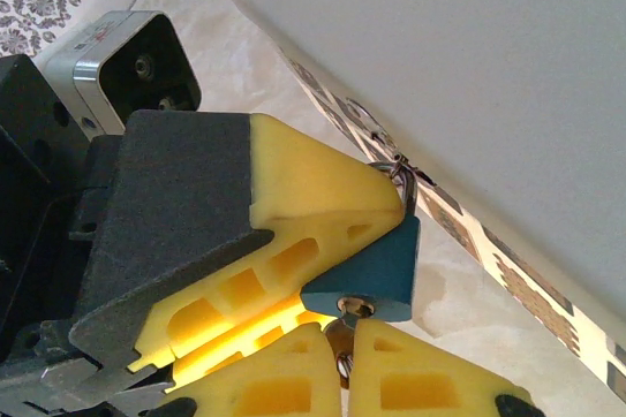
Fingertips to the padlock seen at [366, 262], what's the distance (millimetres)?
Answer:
19
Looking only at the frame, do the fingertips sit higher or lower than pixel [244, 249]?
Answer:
lower
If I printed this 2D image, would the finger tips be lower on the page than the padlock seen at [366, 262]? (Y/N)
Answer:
Y
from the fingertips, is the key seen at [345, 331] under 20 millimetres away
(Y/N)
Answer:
Y
